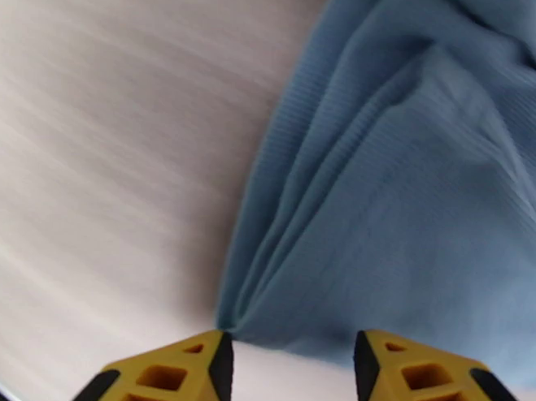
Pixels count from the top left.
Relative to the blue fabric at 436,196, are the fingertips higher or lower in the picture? The fingertips are lower in the picture.
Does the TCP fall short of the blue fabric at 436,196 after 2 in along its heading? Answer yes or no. No.
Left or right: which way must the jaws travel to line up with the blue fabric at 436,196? For alignment with the blue fabric at 436,196, the direction of travel is right.
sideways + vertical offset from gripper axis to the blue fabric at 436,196 In the gripper's own frame, pointing the fingers straight at the blue fabric at 436,196 calls for a shift of 1.4 in to the right and 1.5 in up.
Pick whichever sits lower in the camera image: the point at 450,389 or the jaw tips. The point at 450,389 is lower in the camera image.
